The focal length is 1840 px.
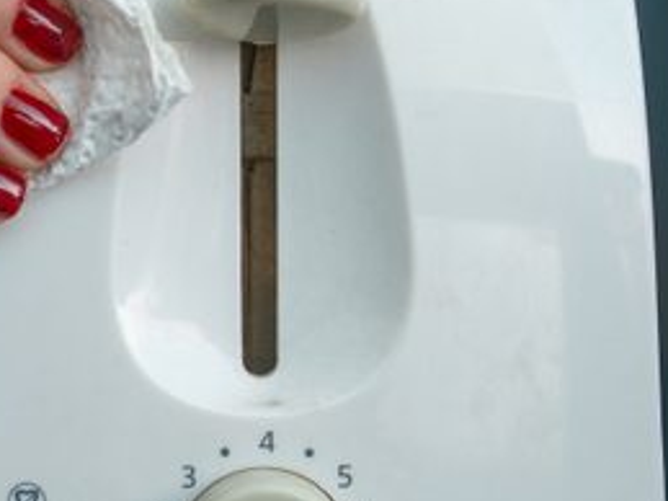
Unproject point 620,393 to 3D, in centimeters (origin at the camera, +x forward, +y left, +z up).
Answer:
(48, -7, -4)

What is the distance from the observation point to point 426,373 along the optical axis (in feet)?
1.52

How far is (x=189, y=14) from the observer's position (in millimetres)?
456

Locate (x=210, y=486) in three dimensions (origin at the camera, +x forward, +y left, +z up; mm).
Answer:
(454, 30, -58)

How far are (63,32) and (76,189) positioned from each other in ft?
0.14

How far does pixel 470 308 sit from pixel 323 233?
4 cm

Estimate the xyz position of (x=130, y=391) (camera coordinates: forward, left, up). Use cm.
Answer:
(45, 5, -3)

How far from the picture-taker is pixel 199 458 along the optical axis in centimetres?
45

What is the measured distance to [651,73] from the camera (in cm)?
129

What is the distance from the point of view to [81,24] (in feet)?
1.52

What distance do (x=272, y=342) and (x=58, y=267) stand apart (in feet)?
0.20

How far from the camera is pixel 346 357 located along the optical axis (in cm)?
47

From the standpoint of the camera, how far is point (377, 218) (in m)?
0.47

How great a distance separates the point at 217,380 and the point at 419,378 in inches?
2.0

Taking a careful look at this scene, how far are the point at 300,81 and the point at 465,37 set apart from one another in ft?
0.14

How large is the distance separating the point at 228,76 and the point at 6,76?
0.06 m

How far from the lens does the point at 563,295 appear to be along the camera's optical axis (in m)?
0.47

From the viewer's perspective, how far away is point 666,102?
1.28 meters
